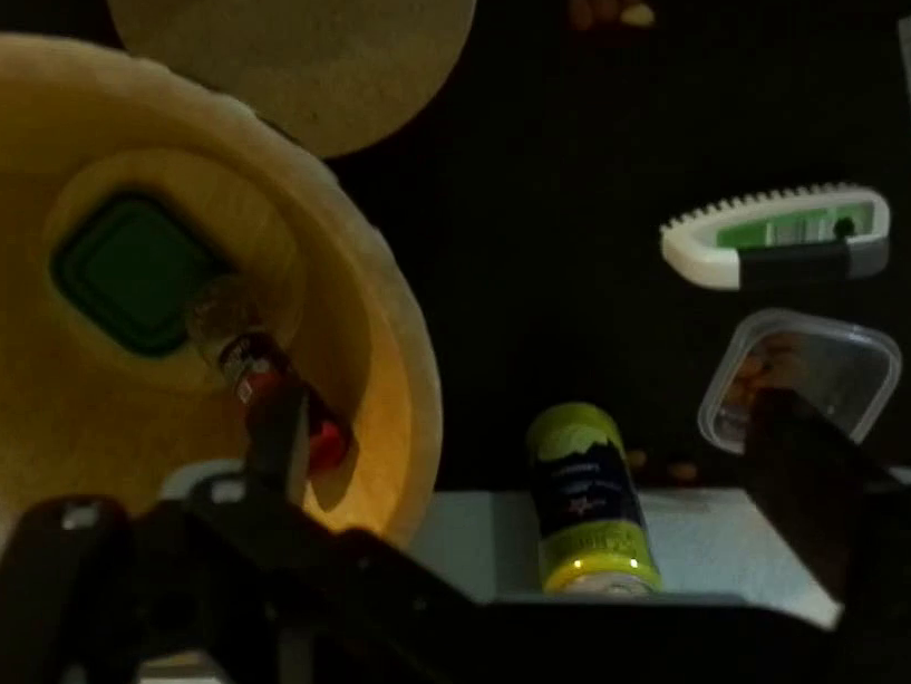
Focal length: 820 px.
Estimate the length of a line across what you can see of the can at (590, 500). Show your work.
Real span: about 5.0 cm
Opposite edges: (537, 506), (635, 495)
Span in pixels = sqrt((635 - 537)^2 + (506 - 495)^2) = 99 px
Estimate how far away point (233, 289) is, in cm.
45.0
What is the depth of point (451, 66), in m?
0.41
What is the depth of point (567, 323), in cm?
47.3
